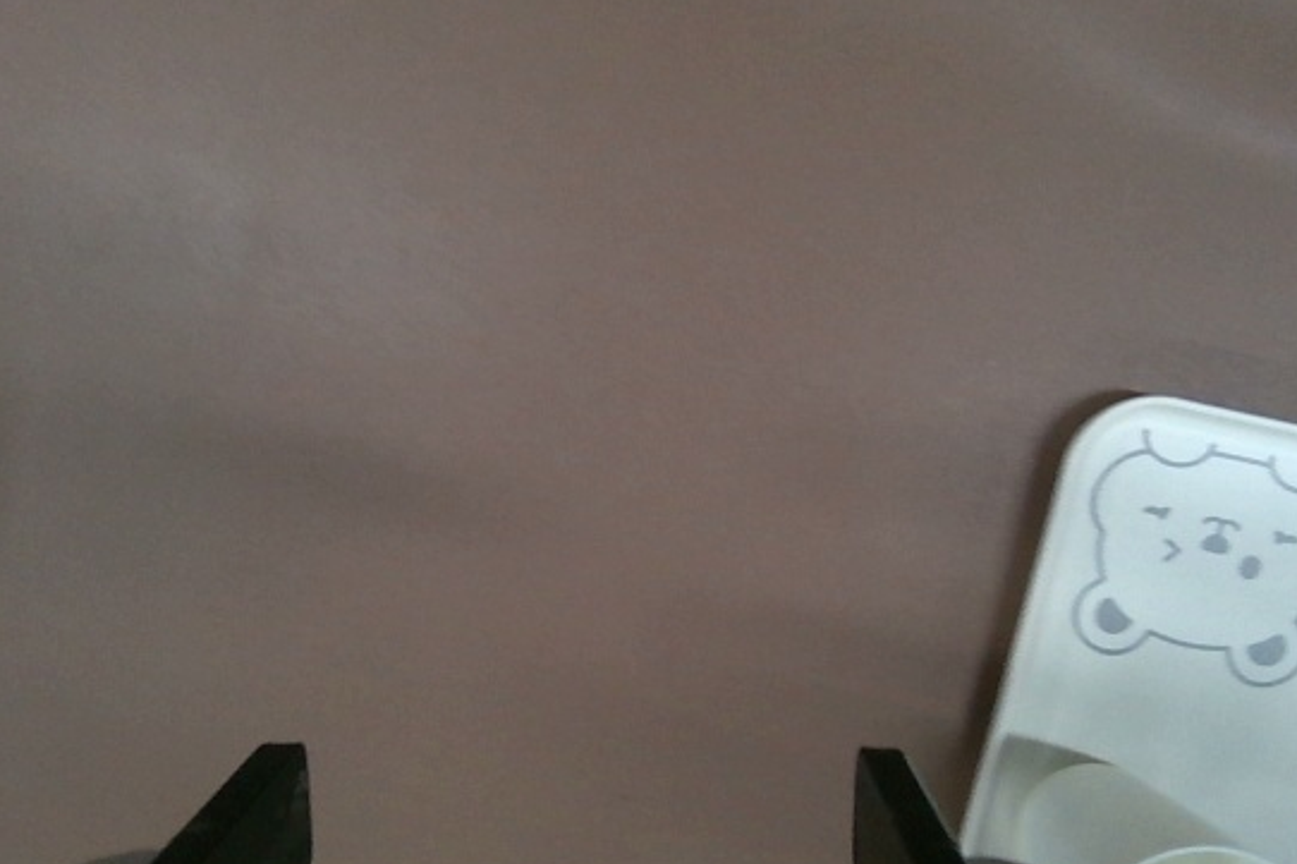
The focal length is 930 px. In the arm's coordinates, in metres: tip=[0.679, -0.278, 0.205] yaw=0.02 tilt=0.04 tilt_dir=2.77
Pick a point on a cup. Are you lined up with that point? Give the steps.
Cup: pixel (1140, 860)
Where the gripper would land: (633, 562)
Error right in the picture ≈ 0.163 m
Error up in the picture ≈ -0.081 m
Picture right, in the arm's axes = (cos(yaw), sin(yaw)) = (cos(0.02), sin(0.02)) = (1.000, 0.020)
Picture up, in the arm's axes = (-sin(yaw), cos(yaw)) = (-0.020, 1.000)
Move = error right × picture right + error up × picture up = 0.163 × (1.000, 0.020) + (-0.081) × (-0.020, 1.000) = (0.165, -0.078) m
New position = tip + move = (0.679, -0.278) + (0.165, -0.078) = (0.844, -0.356) m
Distance to move = √(0.165² + (-0.078)²) = 0.183 m
Lined up (within 0.02 m)? 0.183 ≥ 0.02, so no
